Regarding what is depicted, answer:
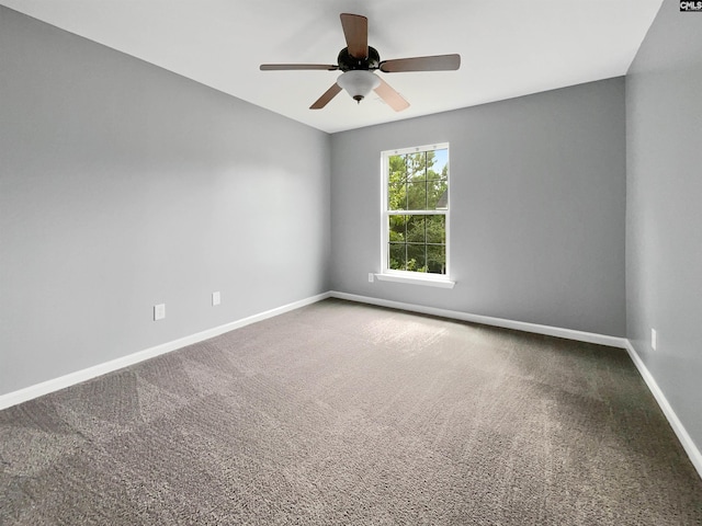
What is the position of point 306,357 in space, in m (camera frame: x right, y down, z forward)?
(-0.38, 0.82, 2.85)

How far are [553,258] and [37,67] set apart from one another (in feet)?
14.5

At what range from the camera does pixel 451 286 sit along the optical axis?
397 centimetres

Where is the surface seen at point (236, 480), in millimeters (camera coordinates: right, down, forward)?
(-513, 974, 1484)

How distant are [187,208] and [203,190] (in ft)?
0.86

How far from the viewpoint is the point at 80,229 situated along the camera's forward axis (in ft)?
7.87

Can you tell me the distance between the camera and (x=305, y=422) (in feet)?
6.33

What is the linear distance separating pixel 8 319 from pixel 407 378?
2658mm

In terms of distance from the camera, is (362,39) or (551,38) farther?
(551,38)

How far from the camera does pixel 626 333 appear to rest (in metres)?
3.01

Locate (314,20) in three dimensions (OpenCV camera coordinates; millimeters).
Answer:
(-239, -1582, 2160)

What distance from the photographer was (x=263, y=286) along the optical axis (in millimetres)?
3959

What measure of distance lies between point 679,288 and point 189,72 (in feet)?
12.6

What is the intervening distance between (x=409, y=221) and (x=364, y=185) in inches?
32.5

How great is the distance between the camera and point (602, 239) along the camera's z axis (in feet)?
10.2

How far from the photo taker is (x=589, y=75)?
293 centimetres

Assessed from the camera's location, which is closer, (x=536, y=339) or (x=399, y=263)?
(x=536, y=339)

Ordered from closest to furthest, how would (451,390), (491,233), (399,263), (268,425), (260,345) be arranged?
(268,425) < (451,390) < (260,345) < (491,233) < (399,263)

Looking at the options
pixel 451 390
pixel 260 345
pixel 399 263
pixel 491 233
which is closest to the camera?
pixel 451 390

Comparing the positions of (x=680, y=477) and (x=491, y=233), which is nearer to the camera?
(x=680, y=477)

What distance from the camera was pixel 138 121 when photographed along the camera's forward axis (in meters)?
2.71

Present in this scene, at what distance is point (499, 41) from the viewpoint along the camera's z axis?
2387 millimetres

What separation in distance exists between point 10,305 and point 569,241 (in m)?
4.48
